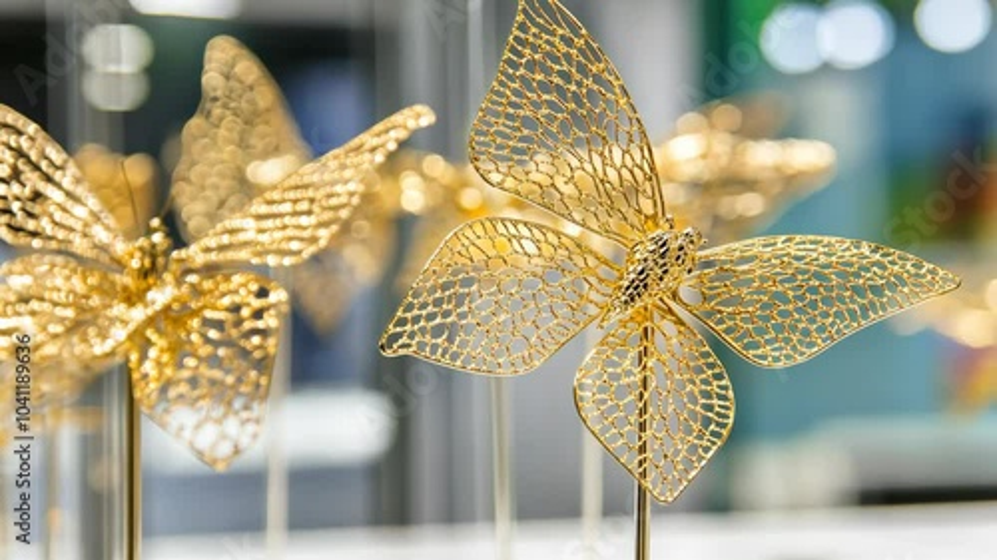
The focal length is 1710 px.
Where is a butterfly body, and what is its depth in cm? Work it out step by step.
Pixel: (655, 270)
Opposite edges: (601, 321), (696, 230)
Apparent size = sqrt((696 - 601)^2 + (321 - 230)^2) = 132 px
Real size ≈ 2.4 cm
Depth = focal length * real size / apparent size = 1710 * 2.4 / 132 = 31.1 cm
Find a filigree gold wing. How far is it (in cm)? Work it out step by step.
Pixel: (804, 291)
Opposite edges: (680, 303), (956, 278)
Apparent size = sqrt((956 - 680)^2 + (303 - 278)^2) = 277 px
Real size ≈ 5.2 cm
Depth = focal length * real size / apparent size = 1710 * 5.2 / 277 = 32.1 cm
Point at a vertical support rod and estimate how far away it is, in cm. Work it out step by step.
Pixel: (278, 439)
Opposite edges: (274, 559), (284, 270)
Apparent size = sqrt((284 - 274)^2 + (559 - 270)^2) = 289 px
Real size ≈ 7.6 cm
Depth = focal length * real size / apparent size = 1710 * 7.6 / 289 = 45.0 cm
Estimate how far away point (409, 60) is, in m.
0.554
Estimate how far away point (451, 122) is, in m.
0.552
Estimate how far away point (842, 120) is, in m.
0.563
